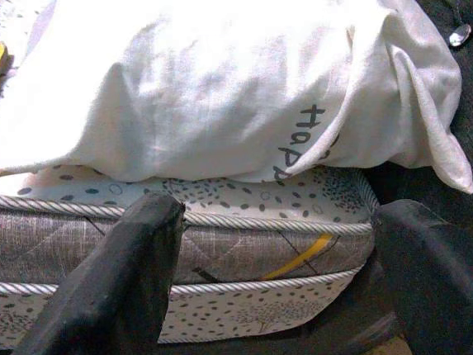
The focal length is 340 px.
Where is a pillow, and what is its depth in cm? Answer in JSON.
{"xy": [236, 91], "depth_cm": 22.9}
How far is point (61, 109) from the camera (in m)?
0.215
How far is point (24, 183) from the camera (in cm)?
24.4
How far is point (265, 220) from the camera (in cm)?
28.8
